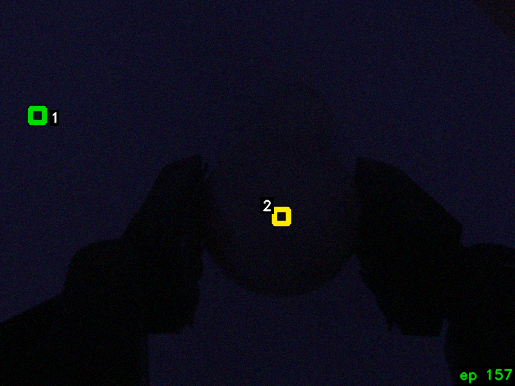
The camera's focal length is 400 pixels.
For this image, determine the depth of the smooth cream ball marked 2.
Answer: 87 millimeters
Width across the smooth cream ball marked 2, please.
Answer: 37 millimeters
